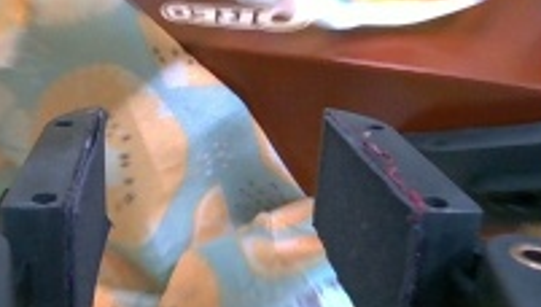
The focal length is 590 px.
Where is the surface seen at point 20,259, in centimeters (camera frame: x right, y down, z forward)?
(-3.1, 1.3, 7.0)

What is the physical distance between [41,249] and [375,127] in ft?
0.183

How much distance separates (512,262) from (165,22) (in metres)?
0.104

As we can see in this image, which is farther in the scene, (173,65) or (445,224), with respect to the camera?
(173,65)

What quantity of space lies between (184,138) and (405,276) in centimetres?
7.9

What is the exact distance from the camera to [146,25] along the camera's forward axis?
143 millimetres

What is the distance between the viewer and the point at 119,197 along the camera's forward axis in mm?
143

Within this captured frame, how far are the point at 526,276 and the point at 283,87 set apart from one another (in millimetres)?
96

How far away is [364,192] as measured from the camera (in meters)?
0.089

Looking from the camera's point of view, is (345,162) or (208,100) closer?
(345,162)

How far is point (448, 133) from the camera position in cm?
14.8

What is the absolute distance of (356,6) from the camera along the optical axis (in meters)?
0.160

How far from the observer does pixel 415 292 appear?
79 mm

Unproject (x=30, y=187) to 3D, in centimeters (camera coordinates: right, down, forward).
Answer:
(-3.1, 0.5, 7.3)

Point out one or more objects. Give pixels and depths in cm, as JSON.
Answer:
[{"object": "box", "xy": [394, 71], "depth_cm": 15.1}]

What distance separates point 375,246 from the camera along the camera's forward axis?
8.7 centimetres

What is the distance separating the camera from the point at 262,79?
0.156 meters

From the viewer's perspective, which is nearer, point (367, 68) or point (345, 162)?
point (345, 162)
